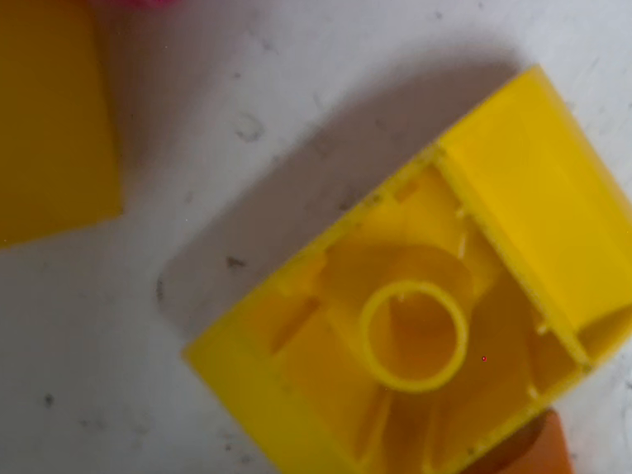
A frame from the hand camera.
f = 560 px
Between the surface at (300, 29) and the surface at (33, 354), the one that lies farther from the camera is the surface at (33, 354).
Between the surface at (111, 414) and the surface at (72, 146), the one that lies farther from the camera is the surface at (111, 414).
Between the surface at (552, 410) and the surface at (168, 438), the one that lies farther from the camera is the surface at (168, 438).
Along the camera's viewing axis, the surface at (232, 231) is 96 mm out.
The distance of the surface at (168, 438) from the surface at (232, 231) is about 36 mm.
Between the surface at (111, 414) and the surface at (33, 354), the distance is 15 mm.
